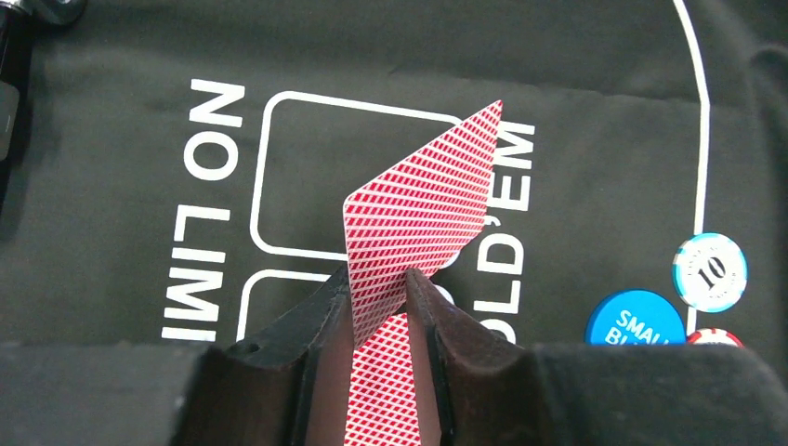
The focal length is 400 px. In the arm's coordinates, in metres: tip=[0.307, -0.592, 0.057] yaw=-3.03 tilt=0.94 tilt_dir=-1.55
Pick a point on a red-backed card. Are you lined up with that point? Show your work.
Red-backed card: at (423, 209)
Going straight down, the gripper lands at: (380, 274)
Error right in the picture ≈ 0.013 m
Error up in the picture ≈ 0.023 m
Picture right, in the arm's axes = (cos(yaw), sin(yaw)) = (cos(-3.03), sin(-3.03)) = (-0.994, -0.111)
Picture up, in the arm's axes = (-sin(yaw), cos(yaw)) = (0.111, -0.994)
Move = error right × picture right + error up × picture up = 0.013 × (-0.994, -0.111) + 0.023 × (0.111, -0.994) = (-0.010, -0.024) m
Target = tip + move = (0.307, -0.592) + (-0.010, -0.024) = (0.297, -0.616) m
Length of the move = √((-0.010)² + (-0.024)²) = 0.026 m
Lined up (within 0.02 m)? 0.026 ≥ 0.02, so no
